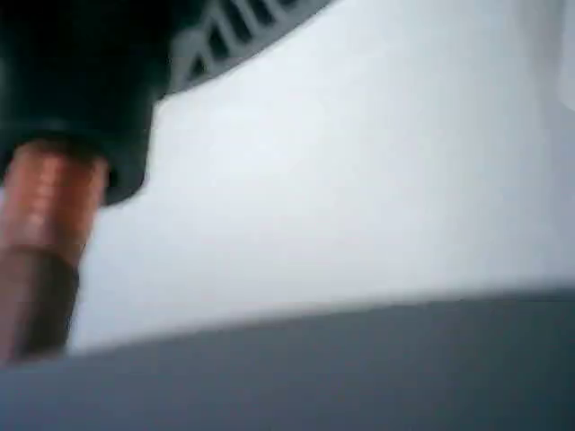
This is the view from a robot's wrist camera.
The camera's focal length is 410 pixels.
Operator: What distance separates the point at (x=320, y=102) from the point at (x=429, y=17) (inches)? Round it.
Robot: roughly 5 inches
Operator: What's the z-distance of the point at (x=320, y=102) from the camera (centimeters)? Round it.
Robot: roughly 36 centimeters
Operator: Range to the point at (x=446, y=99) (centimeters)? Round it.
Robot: roughly 35 centimeters
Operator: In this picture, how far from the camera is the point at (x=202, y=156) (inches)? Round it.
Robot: roughly 15 inches
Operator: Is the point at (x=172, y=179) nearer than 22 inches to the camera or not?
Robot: yes
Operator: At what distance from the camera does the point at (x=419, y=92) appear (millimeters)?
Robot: roughly 349 millimeters
